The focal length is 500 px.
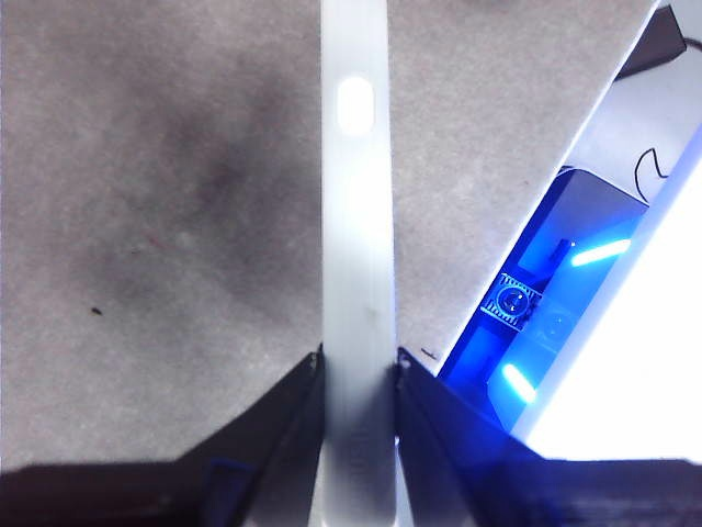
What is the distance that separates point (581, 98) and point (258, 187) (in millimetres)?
155

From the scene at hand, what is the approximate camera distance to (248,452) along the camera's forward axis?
0.081 metres

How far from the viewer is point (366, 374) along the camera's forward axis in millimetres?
117

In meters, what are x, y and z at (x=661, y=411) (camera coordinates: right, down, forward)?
(0.140, 0.068, 0.231)

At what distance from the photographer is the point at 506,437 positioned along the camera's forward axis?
0.281ft

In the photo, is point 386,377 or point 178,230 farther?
point 178,230

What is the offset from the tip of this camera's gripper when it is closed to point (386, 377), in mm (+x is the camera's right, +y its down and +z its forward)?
(5, -3, -6)

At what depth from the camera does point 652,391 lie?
231 mm

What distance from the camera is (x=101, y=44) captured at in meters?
0.240

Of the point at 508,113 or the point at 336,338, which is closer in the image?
the point at 336,338

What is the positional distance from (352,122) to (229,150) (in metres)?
0.131

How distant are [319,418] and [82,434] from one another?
0.570ft

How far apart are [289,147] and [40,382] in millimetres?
163

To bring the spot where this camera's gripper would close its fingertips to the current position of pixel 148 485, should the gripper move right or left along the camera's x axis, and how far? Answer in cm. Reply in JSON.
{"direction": "left", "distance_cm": 2.4}

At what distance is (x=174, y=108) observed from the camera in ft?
0.779

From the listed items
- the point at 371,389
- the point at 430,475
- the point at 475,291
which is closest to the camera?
the point at 430,475

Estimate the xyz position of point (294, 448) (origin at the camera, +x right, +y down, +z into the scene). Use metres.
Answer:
(-0.012, 0.035, 0.096)

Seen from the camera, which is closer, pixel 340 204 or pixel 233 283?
pixel 340 204

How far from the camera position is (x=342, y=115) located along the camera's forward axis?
0.399 ft

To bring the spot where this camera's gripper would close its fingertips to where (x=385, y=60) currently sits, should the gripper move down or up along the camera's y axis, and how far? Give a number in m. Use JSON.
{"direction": "up", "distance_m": 0.080}

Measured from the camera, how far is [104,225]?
23.8 cm

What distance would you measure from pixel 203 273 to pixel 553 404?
6.90 inches

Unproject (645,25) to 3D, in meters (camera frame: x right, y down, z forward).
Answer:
(0.133, -0.110, 0.231)

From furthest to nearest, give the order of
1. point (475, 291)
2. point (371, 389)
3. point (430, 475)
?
1. point (475, 291)
2. point (371, 389)
3. point (430, 475)

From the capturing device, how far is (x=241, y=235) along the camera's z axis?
23.5 cm

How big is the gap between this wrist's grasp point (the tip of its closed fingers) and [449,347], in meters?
0.115

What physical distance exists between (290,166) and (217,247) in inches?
2.02
